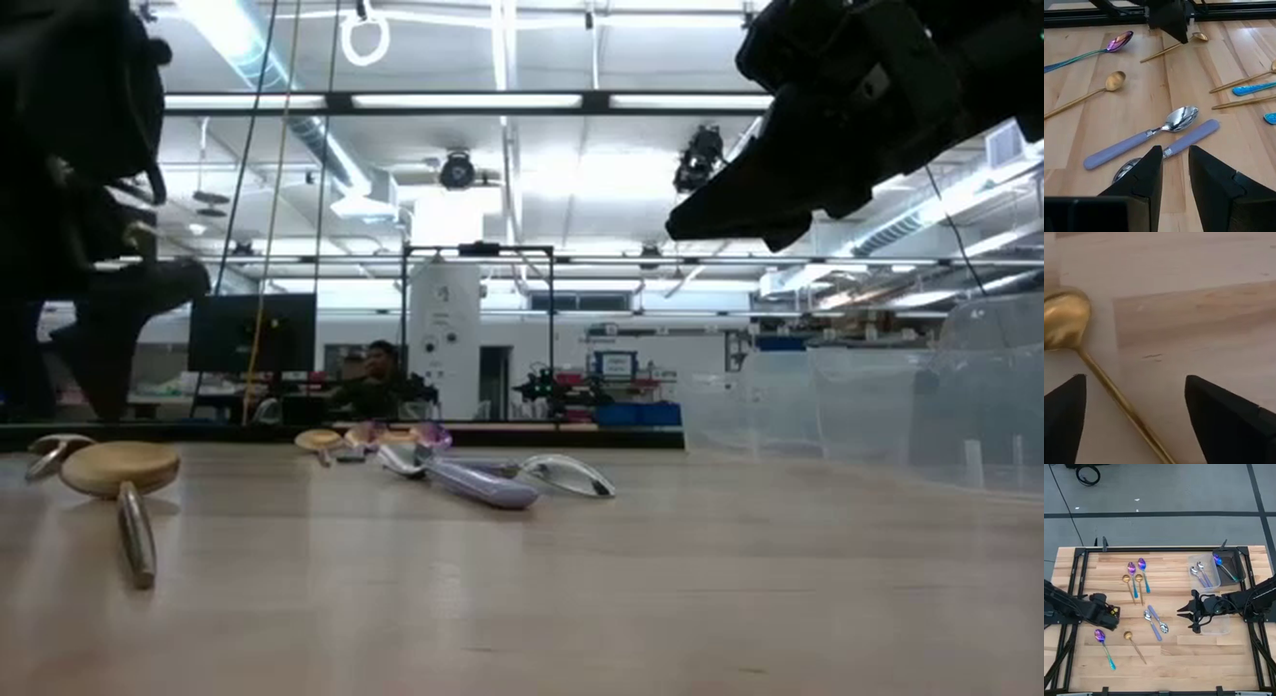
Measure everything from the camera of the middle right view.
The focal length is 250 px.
A string stretched from the spot at pixel (1177, 233) to the bowl at pixel (1057, 319) would measure 8.2cm.
Measured from the camera, the closer of the spot at pixel (1212, 392) and the bowl at pixel (1057, 319) is the spot at pixel (1212, 392).
Of the spot at pixel (1190, 384) and the spot at pixel (1187, 449), nearest the camera position is the spot at pixel (1190, 384).
The depth of the spot at pixel (1245, 341) is 14.2cm.
Along the camera's viewing axis, the spot at pixel (1054, 279) is 12.6cm out.
The spot at pixel (1177, 233) has a depth from the camera of 14.1cm.
